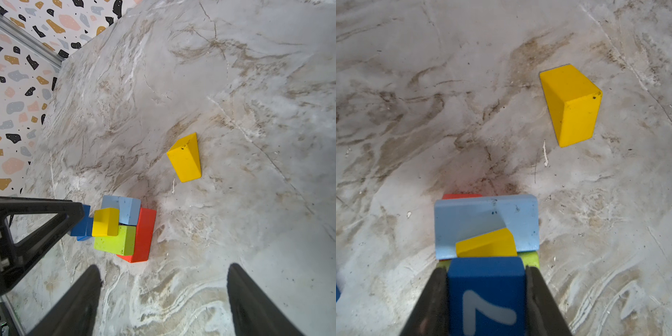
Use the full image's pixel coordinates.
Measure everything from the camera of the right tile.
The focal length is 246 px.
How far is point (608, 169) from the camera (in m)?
0.202
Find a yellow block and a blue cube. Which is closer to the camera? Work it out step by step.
Yellow block: pixel (571, 104), depth: about 17.0 cm
Blue cube: pixel (487, 311), depth: about 8.7 cm
Compare the depths: 8.7 < 17.0
Closer to the camera: blue cube
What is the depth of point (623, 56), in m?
0.207
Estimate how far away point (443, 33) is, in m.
0.185
